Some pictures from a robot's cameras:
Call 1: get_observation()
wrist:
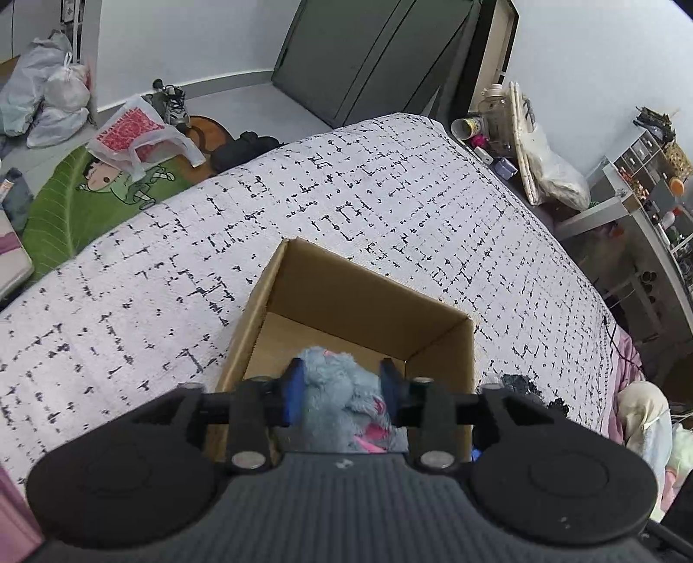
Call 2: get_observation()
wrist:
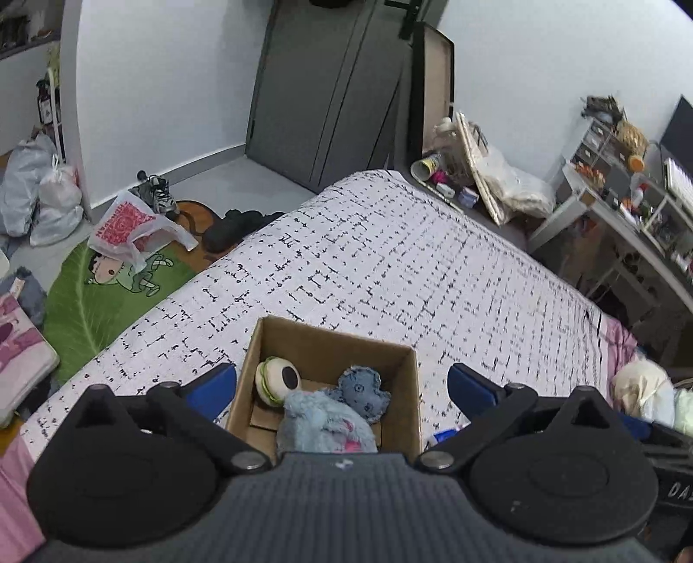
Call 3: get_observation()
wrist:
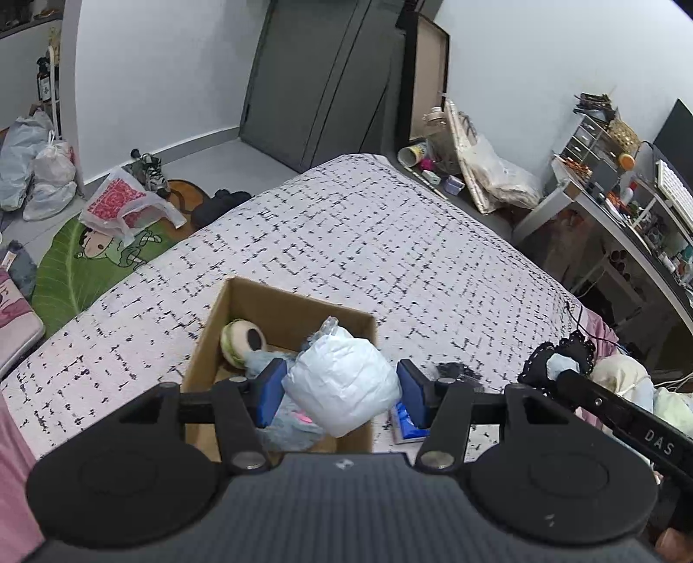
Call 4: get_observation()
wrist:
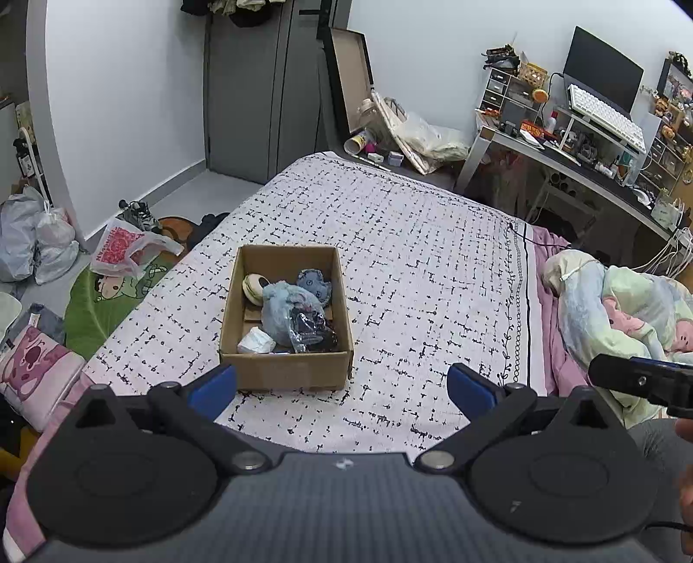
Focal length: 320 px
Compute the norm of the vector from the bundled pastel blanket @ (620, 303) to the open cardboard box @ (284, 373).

25.7in

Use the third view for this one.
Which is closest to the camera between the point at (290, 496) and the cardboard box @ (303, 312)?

the point at (290, 496)

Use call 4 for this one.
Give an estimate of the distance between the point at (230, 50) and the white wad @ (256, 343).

64.2in

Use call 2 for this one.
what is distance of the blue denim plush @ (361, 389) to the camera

13.1in

